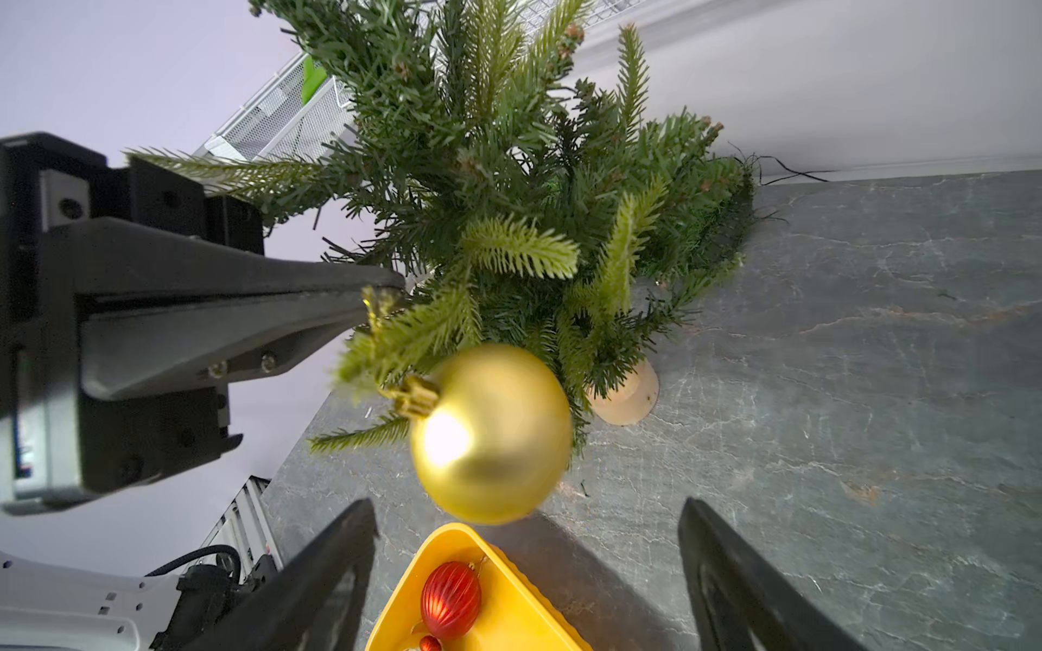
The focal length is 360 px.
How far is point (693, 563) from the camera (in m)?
0.08
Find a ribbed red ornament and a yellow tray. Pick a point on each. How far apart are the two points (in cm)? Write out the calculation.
Ribbed red ornament: at (450, 600), depth: about 33.5 cm
Yellow tray: at (519, 622), depth: about 33.9 cm
Gap across the image: about 6.7 cm
Depth gap = 33.9 - 33.5 = 0.4 cm
Distance = sqrt(gap across the image^2 + depth gap^2) = sqrt(6.7^2 + 0.4^2) = 6.7 cm
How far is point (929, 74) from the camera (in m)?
0.32
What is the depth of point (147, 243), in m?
0.09
